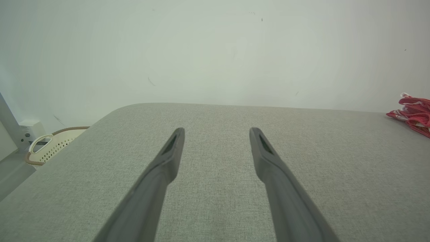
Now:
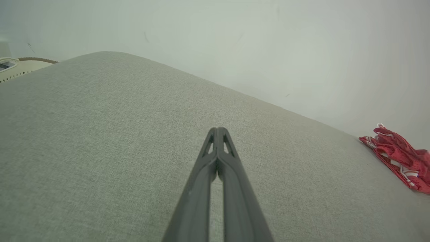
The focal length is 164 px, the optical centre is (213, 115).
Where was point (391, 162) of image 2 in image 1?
[429, 130]
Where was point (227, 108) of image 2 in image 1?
[239, 128]
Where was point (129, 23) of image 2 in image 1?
[134, 76]
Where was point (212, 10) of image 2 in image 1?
[200, 41]
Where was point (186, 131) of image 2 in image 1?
[205, 165]
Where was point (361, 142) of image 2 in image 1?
[390, 118]
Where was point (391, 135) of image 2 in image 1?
[420, 103]
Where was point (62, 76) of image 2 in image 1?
[90, 144]
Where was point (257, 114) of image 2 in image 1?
[270, 124]
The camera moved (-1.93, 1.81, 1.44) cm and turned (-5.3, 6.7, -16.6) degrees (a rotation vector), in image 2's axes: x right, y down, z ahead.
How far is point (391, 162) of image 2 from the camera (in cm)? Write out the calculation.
In image 1: (429, 130)
Lens distortion: too large to triangulate
Depth ≈ 38.1 cm
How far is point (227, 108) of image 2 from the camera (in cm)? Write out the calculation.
In image 1: (239, 128)
Lens distortion: small
With the camera's turn undone = (239, 128) rotated by (5.3, -6.7, 16.6) degrees = (217, 117)
Disparity in x = 217 - 227 = -10 px
Pixels from centre = 217 - 213 = 4 px
Depth = (focal length × move right - pixels from centre × move ahead) / disparity = (164 × (-1.93) - 4 × 1.44) / (-10) = (-316.52 - 5.76) / (-10) = -322.28 / (-10) = 32.2 cm
